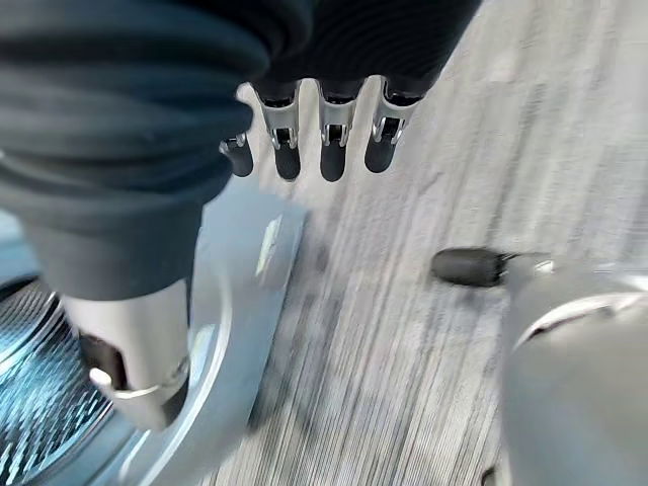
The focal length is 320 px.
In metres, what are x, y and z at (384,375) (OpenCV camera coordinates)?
(0.141, 0.218, 0.595)

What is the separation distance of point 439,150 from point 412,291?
0.254 m

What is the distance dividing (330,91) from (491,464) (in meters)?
0.644

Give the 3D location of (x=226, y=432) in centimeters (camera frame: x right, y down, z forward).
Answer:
(-16.3, 34.3, 62.8)

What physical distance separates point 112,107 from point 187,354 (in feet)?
0.181

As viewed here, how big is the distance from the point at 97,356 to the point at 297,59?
7.2cm

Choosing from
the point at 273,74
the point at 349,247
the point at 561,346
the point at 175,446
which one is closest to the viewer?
the point at 273,74

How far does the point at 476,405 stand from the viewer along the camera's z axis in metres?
0.535

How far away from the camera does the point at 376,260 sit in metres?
0.600

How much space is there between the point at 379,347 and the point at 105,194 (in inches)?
23.70

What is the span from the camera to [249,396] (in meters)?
0.666

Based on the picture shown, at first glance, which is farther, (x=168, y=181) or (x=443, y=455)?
(x=443, y=455)

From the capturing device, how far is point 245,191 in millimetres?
484

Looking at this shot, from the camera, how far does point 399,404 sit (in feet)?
1.916

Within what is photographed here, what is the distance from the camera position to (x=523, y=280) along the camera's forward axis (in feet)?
0.988

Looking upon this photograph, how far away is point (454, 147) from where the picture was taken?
55.6 centimetres

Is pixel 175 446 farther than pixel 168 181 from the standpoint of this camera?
Yes

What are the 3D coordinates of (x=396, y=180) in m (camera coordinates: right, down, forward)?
(0.162, -0.144, 0.588)

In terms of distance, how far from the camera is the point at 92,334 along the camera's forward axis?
2.26 inches

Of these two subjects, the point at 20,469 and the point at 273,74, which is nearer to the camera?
the point at 273,74

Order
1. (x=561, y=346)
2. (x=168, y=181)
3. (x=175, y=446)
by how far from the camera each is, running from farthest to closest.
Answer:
(x=175, y=446) > (x=561, y=346) > (x=168, y=181)

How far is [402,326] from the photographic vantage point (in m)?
0.582

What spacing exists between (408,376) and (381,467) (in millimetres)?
185
